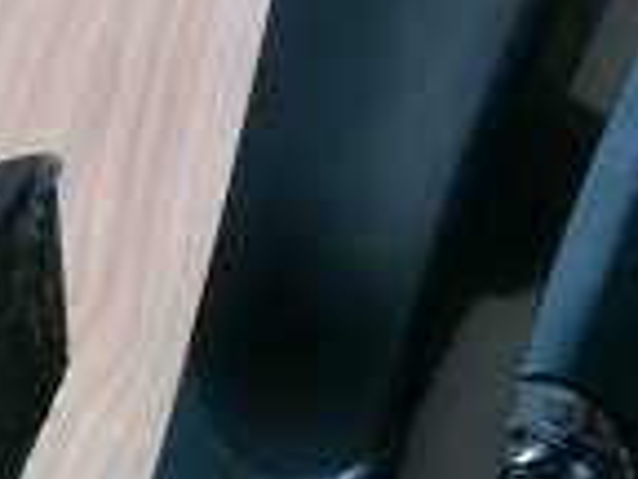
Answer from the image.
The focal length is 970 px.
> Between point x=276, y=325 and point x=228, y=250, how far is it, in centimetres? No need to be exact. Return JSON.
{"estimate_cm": 1}
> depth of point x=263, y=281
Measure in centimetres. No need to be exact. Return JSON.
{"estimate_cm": 10}
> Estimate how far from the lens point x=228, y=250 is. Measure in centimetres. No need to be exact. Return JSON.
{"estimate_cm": 10}
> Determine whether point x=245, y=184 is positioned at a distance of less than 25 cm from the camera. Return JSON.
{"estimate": true}
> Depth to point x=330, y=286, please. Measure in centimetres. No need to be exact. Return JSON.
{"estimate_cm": 9}
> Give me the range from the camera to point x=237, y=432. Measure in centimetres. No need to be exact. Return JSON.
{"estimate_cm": 10}
